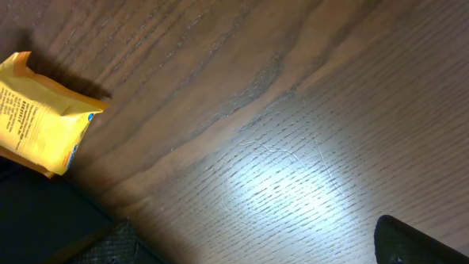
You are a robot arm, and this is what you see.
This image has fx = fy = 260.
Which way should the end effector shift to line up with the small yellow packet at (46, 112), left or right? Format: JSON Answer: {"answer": "left"}
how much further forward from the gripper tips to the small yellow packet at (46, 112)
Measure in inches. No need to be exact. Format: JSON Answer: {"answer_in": 3}
